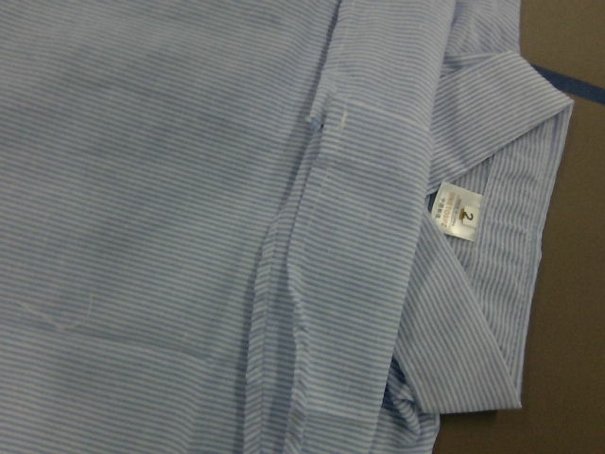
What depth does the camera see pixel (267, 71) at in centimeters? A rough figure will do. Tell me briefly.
22 cm, roughly.
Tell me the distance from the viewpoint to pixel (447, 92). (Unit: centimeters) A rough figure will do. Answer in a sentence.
That's 23 cm.
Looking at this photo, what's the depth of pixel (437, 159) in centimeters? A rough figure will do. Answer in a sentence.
It's roughly 23 cm from the lens.
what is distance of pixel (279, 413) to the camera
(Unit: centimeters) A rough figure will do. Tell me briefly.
Maybe 18 cm.
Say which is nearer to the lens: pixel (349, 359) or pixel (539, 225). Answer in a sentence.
Pixel (349, 359) is nearer the lens.
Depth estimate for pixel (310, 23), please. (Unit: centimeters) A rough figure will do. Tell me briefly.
Around 23 cm.
